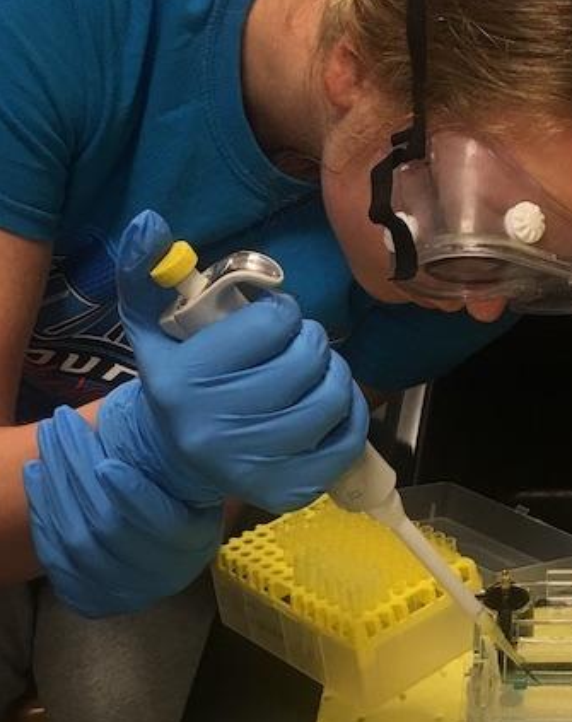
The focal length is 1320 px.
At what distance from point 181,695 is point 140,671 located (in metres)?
0.04

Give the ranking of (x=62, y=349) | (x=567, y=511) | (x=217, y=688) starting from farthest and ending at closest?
(x=567, y=511) > (x=62, y=349) > (x=217, y=688)

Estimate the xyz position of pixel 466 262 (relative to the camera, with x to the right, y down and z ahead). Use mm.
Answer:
(111, -61, 809)

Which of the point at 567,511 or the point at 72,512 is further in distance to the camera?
the point at 567,511

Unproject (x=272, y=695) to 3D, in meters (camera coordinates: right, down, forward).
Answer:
(-0.01, 0.24, 0.93)

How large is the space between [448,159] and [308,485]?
21cm

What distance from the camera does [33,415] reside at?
117cm

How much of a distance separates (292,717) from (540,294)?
34 centimetres

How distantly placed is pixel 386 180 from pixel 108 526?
0.28 metres

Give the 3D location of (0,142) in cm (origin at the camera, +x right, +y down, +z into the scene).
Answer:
(-20, -15, 93)

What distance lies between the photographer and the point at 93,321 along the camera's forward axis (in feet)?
3.56

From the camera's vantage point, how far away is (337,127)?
891mm

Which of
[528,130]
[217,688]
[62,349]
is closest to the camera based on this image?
[528,130]

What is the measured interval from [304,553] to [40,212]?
310mm

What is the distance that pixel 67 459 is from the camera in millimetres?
843

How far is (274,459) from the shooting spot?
2.58 ft

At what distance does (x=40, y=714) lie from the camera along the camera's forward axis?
116 cm

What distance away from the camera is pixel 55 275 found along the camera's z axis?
107 cm

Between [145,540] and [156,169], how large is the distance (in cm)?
31

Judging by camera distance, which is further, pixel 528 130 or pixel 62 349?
pixel 62 349

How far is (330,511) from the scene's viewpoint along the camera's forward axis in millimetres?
1005

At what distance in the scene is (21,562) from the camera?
97cm

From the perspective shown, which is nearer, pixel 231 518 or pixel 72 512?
pixel 72 512
